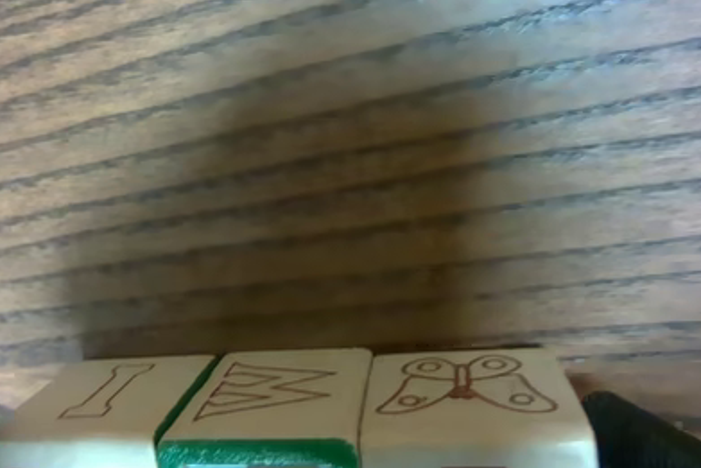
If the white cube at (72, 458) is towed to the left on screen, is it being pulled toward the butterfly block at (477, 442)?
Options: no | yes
no
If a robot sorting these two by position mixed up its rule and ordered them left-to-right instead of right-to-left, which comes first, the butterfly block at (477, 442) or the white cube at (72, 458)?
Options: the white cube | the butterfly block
the white cube
